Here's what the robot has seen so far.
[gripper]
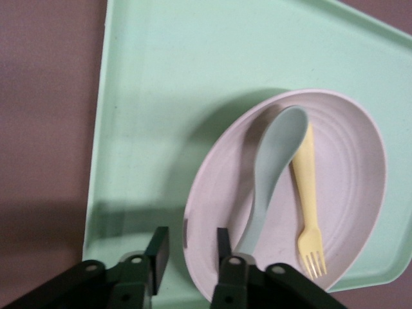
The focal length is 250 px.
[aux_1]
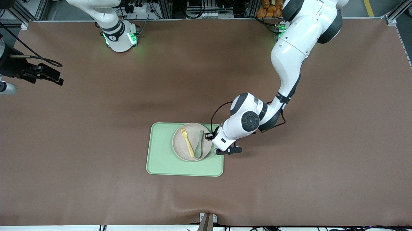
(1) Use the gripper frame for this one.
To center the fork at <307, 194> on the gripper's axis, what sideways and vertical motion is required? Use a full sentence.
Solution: Before approaching the fork at <307, 194>, the arm must first move 0.098 m to the right and 0.025 m up.
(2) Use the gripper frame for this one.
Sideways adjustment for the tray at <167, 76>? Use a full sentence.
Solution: The lateral move that lines the hand up with the tray at <167, 76> is 0.016 m to the left.
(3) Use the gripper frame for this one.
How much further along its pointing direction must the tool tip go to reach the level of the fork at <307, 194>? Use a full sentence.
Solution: Along the gripper's pointing direction, the fork at <307, 194> lies ahead of the fingertips by 0.059 m.
